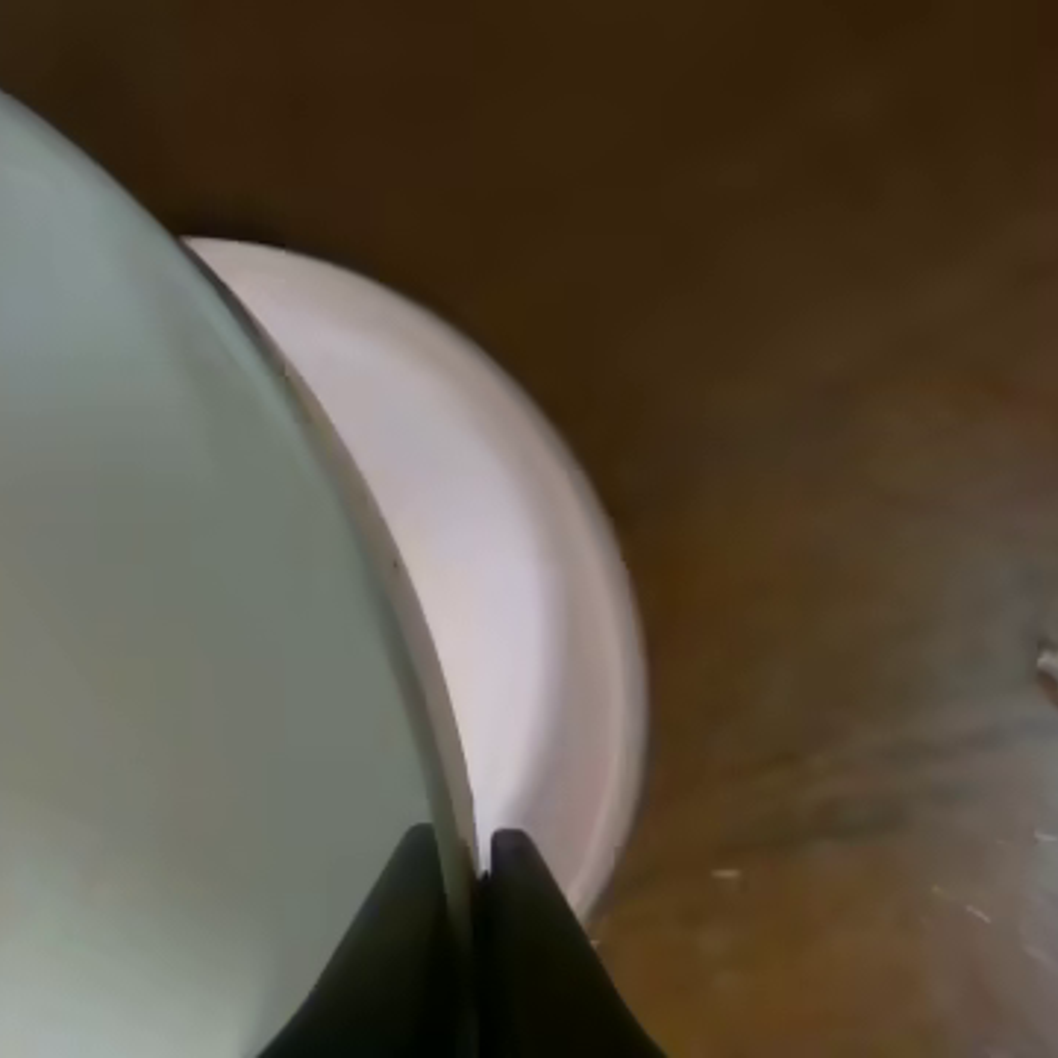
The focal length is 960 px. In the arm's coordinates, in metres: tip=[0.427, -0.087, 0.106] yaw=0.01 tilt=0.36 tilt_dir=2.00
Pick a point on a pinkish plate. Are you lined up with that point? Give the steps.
Pinkish plate: at (533, 648)
Where the gripper would land: (545, 633)
Offset right in the image ≈ -0.002 m
Offset up in the image ≈ -0.004 m
Image right, in the arm's axes = (cos(yaw), sin(yaw)) = (cos(0.01), sin(0.01)) = (1.000, 0.010)
Image up, in the arm's axes = (-sin(yaw), cos(yaw)) = (-0.010, 1.000)
Move = offset right × image right + offset up × image up = -0.002 × (1.000, 0.010) + (-0.004) × (-0.010, 1.000) = (-0.002, -0.004) m
Target = tip + move = (0.427, -0.087) + (-0.002, -0.004) = (0.425, -0.091) m
Length of the move = √((-0.002)² + (-0.004)²) = 0.004 m
Lined up (within 0.02 m)? 0.004 < 0.02, so yes
